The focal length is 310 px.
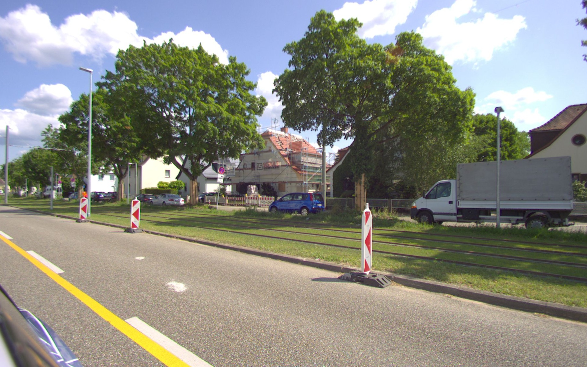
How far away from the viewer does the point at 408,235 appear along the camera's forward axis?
35.5ft

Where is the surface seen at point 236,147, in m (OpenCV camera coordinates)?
(-5.70, -3.63, 33.03)

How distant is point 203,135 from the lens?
2505cm

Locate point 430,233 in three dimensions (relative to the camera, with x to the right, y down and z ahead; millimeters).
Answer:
(5381, 1867, 11586)

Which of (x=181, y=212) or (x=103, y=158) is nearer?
(x=181, y=212)

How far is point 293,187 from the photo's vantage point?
3757 cm

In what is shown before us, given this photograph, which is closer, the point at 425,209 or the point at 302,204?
the point at 425,209

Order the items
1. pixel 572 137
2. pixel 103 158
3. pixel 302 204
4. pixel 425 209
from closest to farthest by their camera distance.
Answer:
pixel 425 209 → pixel 302 204 → pixel 572 137 → pixel 103 158

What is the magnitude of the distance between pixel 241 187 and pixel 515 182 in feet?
106

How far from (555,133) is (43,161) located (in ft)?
250

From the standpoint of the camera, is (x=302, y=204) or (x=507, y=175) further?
(x=302, y=204)

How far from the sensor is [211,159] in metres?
30.2

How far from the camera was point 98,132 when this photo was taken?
37.4 metres

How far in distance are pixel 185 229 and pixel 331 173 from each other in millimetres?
23589

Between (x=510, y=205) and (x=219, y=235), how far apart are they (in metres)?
11.3

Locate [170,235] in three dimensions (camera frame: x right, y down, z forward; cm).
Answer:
(-395, 173, 1014)

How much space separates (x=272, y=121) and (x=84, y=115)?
21.7 meters

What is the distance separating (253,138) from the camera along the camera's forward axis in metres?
26.9

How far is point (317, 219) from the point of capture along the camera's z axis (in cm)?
1624

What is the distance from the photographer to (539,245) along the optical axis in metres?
8.80

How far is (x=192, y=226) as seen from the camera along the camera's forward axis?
13.9m

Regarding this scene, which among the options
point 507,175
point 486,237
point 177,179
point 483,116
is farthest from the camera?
point 177,179

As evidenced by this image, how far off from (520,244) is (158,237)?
11.3m
